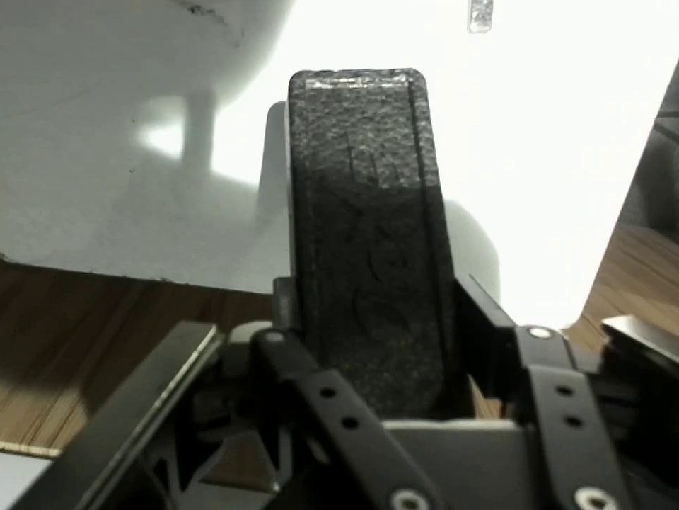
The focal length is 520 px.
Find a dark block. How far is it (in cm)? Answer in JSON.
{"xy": [362, 155], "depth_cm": 16.9}
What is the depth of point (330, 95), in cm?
17.7
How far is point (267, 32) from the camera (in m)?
0.222
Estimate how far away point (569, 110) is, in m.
0.226
